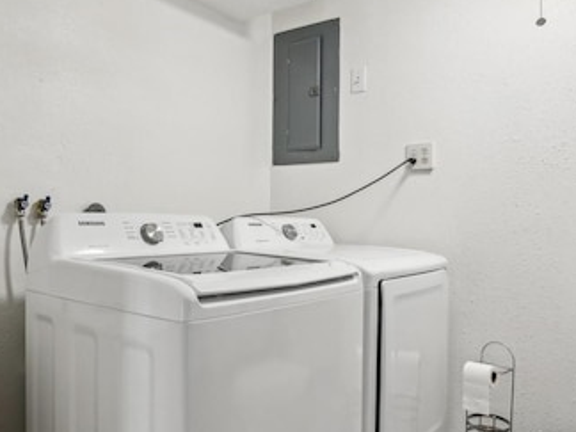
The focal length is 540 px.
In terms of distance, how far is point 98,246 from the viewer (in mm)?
1512

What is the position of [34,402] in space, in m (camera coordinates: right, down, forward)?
(-0.71, 0.52, 1.49)

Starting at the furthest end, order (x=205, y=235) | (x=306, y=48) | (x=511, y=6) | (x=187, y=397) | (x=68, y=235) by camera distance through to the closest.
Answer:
(x=306, y=48) > (x=511, y=6) > (x=205, y=235) > (x=68, y=235) > (x=187, y=397)

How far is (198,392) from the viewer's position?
111 centimetres

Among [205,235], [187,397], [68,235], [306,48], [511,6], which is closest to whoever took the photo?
[187,397]

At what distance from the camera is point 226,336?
1153 mm

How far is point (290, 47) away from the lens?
270 centimetres

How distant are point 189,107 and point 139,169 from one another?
0.39 m

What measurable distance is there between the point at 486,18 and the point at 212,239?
55.8 inches

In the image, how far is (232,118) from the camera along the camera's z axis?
254 centimetres

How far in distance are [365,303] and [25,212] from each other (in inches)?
43.3

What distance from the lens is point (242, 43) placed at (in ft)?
8.52

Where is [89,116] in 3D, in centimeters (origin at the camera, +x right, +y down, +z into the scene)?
(-70, -35, 189)

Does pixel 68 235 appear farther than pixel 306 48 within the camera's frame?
No

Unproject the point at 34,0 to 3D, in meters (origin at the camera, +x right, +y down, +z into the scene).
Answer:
(-0.81, -0.69, 1.73)

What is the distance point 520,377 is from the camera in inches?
84.2

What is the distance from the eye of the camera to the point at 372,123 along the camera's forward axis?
2461mm

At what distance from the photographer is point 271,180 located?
277cm

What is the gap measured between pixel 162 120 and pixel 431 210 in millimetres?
1176

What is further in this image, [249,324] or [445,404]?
[445,404]

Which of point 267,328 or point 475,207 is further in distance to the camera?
point 475,207

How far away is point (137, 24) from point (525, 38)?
1493 mm

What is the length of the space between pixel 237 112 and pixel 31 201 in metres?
1.12
